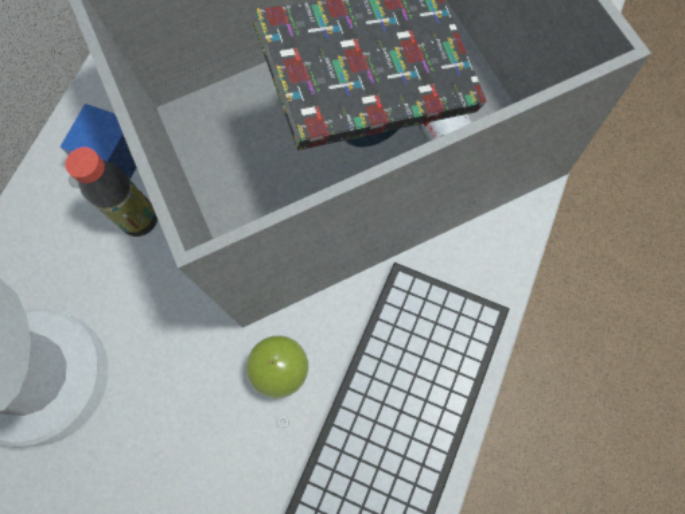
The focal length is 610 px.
Q1. I'm trying to tell which is farther from the camera, the bottle at pixel (x=112, y=193) or the book at pixel (x=366, y=65).
A1. The bottle

Q2. Which is closer: the spot at pixel (x=586, y=167), the spot at pixel (x=466, y=94)?
A2. The spot at pixel (x=466, y=94)

Q3. What is the distance between the camera and the spot at pixel (x=220, y=71)?
A3. 72.2 centimeters

Q4. Which is the more faraway one, the spot at pixel (x=405, y=369) or the spot at pixel (x=265, y=51)?
A4. The spot at pixel (x=405, y=369)

